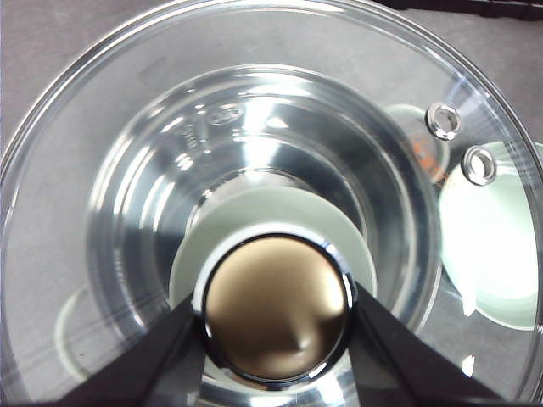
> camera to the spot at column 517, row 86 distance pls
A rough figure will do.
47 cm
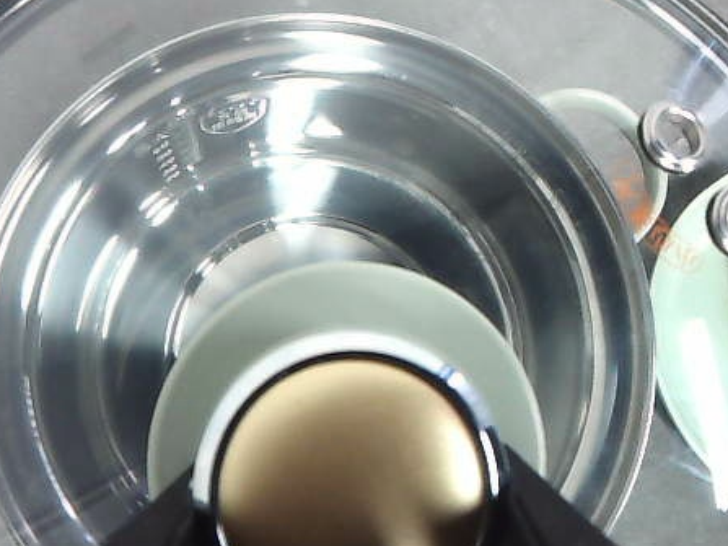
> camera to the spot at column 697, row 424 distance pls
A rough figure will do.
41 cm
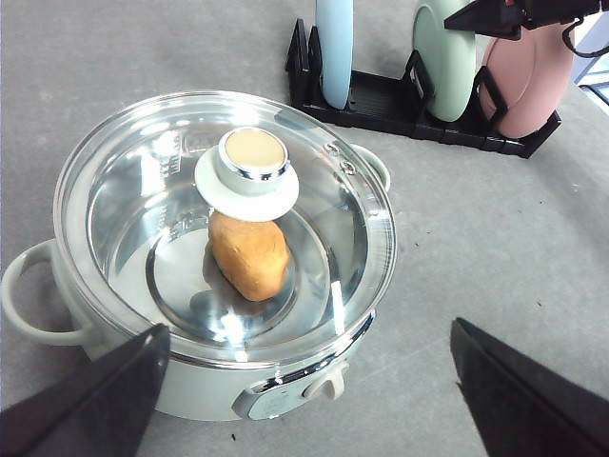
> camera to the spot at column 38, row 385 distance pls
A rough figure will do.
34 cm
